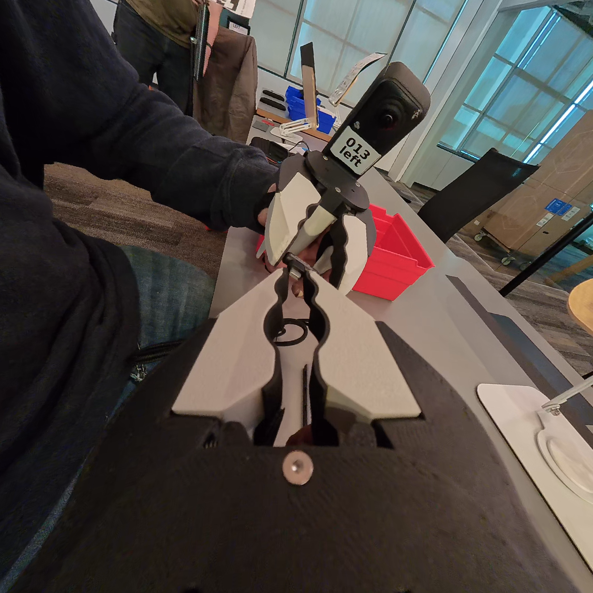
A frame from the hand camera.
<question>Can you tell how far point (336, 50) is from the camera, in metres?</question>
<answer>3.858 m</answer>
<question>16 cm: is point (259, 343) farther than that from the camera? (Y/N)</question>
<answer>N</answer>
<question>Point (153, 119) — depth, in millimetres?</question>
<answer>283 mm</answer>
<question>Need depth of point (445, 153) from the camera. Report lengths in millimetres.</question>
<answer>4685 mm</answer>
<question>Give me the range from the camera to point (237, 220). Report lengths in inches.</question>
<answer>12.6 in</answer>
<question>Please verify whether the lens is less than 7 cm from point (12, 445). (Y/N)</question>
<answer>N</answer>
